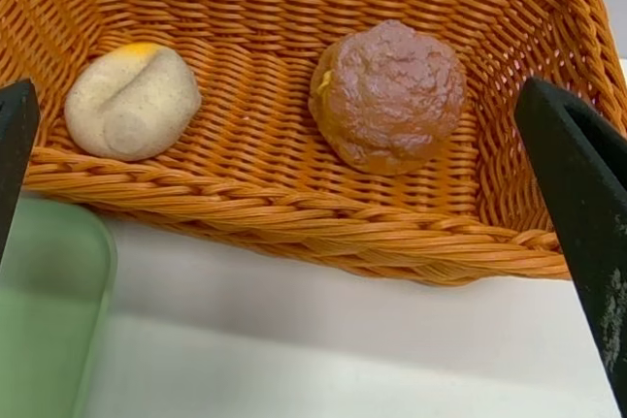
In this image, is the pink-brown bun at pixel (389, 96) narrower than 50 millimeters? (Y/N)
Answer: N
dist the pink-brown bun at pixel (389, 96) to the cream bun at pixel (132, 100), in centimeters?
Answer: Around 12 centimeters, point to point.
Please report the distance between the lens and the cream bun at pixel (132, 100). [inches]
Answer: Somewhere near 12 inches.
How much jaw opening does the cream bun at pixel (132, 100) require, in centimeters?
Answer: Maybe 7 centimeters.
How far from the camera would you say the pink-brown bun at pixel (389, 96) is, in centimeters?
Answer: About 29 centimeters.
